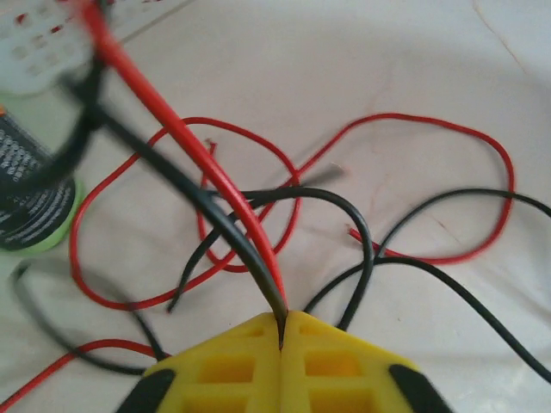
> How far are the point at 271,169 and the point at 486,33 from each other in cm? No need to be exact. Spell it out.
Seventeen centimetres
> Depth-wise, the point at 166,88 or the point at 493,318: which comes first?
The point at 493,318
> Tell me the distance from the viewpoint to the point at 411,268. I need it in cm. No need to be exact. Spell it out.
Fifteen centimetres
> In this picture, how far from the camera is the point at 271,169 in cm? No need to be exact. Spell it out.
Eighteen centimetres
> Range to the point at 97,280 in cm? No need to be exact. Spell it out.
Fifteen centimetres
> Which of these two is further from the camera: the point at 486,33, the point at 308,235?
The point at 486,33
> Checking: how far is the point at 308,235 from the point at 97,280 in cm? No need to be exact. Spell it out.
Ten centimetres
> How distant is the point at 166,88 from the point at 493,318 in cm? No need to be exact. Spell it out.
Twenty-one centimetres
